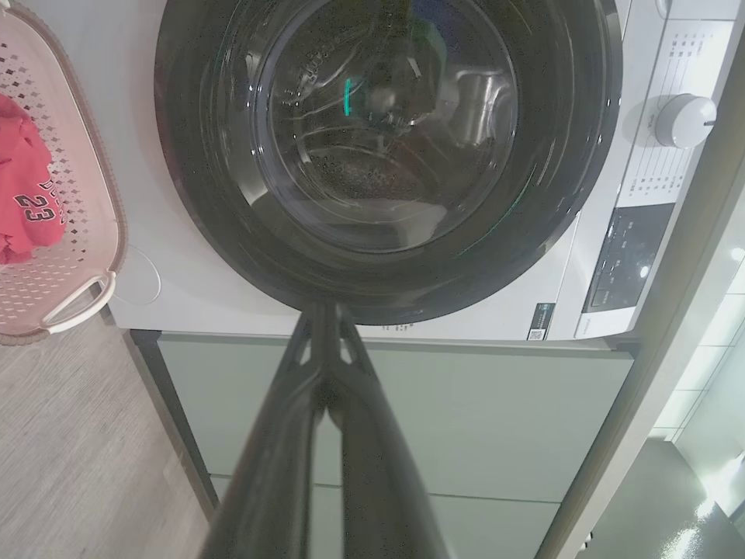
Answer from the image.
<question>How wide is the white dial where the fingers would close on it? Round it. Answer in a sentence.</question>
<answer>That'd be about 6 cm.</answer>
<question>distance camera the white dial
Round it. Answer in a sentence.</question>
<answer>It's 40 cm away.</answer>
